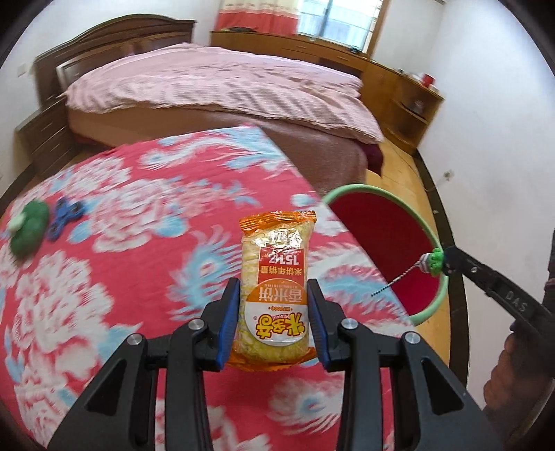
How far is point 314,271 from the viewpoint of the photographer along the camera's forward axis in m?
0.203

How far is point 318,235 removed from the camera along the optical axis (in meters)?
0.233

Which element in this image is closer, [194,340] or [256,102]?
[194,340]

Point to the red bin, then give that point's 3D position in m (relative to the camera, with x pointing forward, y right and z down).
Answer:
[388, 243], at (0.397, 0.235, 0.028)

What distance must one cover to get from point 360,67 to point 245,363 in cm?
309.0

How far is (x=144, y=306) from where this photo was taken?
0.151 metres

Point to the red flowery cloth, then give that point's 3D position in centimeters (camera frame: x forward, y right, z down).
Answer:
(138, 243), at (18.6, -14.0, 1.4)

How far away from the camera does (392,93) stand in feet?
6.204

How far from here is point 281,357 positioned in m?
0.094

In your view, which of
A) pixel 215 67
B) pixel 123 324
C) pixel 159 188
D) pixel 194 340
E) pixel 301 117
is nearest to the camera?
pixel 194 340

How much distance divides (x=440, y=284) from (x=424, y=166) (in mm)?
1945

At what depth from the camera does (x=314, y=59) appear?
6.918ft

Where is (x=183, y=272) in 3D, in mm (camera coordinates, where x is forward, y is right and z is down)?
(179, -83, 39)

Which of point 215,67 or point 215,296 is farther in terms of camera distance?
point 215,67

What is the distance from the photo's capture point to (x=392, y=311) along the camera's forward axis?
0.185 meters

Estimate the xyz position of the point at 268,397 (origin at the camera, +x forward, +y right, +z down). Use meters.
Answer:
(0.125, -0.005, 0.128)

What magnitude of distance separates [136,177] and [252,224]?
0.221m

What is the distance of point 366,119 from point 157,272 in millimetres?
768

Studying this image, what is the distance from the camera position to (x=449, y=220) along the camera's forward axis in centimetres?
110.8
